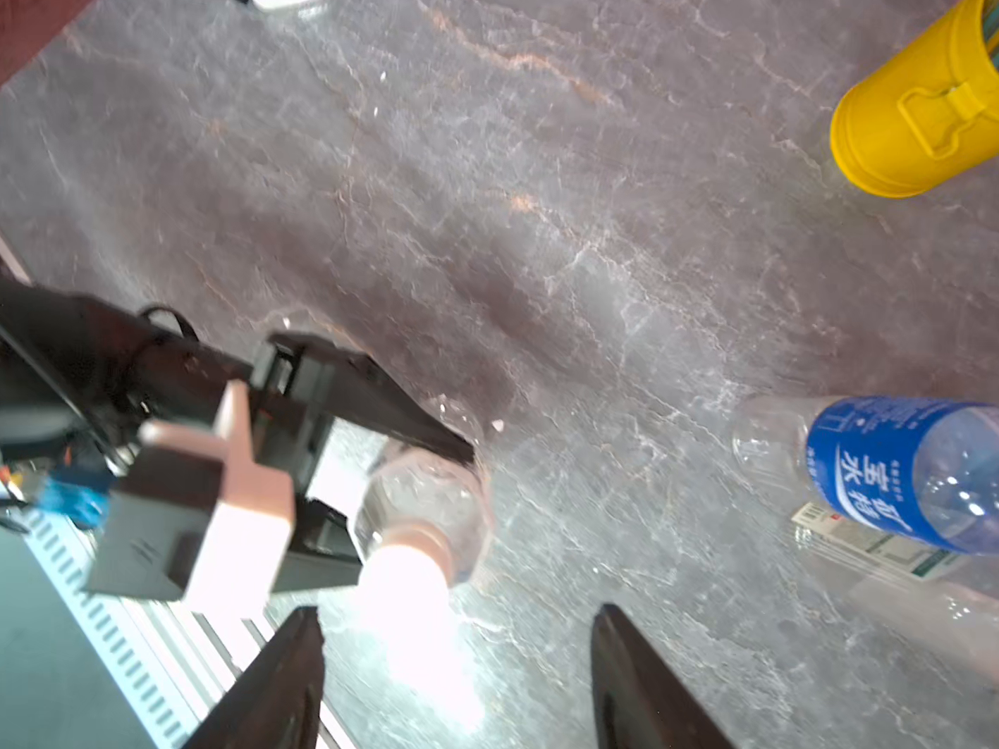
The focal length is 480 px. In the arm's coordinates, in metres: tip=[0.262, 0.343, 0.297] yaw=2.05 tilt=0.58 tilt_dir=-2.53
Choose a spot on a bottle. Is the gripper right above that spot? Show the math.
Bottle: at (943, 472)
Going straight down, the gripper lands at: (473, 525)
Gap right in the picture ≈ 0.194 m
Gap up in the picture ≈ 0.021 m
Picture right, in the arm's axes = (cos(yaw), sin(yaw)) = (cos(2.05), sin(2.05)) = (-0.461, 0.887)
Picture up, in the arm's axes = (-sin(yaw), cos(yaw)) = (-0.887, -0.461)
Move = gap right × picture right + gap up × picture up = 0.194 × (-0.461, 0.887) + 0.021 × (-0.887, -0.461) = (-0.108, 0.162) m
New position = tip + move = (0.262, 0.343) + (-0.108, 0.162) = (0.154, 0.505) m
Length of the move = √((-0.108)² + 0.162²) = 0.195 m
Lined up (within 0.02 m)? 0.195 ≥ 0.02, so no
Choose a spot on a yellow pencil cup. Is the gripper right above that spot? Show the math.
Yellow pencil cup: at (933, 114)
Going straight down, the gripper lands at: (473, 525)
Gap right in the picture ≈ 0.277 m
Gap up in the picture ≈ 0.214 m
Picture right, in the arm's axes = (cos(yaw), sin(yaw)) = (cos(2.05), sin(2.05)) = (-0.461, 0.887)
Picture up, in the arm's axes = (-sin(yaw), cos(yaw)) = (-0.887, -0.461)
Move = gap right × picture right + gap up × picture up = 0.277 × (-0.461, 0.887) + 0.214 × (-0.887, -0.461) = (-0.318, 0.147) m
New position = tip + move = (0.262, 0.343) + (-0.318, 0.147) = (-0.056, 0.490) m
Length of the move = √((-0.318)² + 0.147²) = 0.350 m
Lined up (within 0.02 m)? 0.350 ≥ 0.02, so no
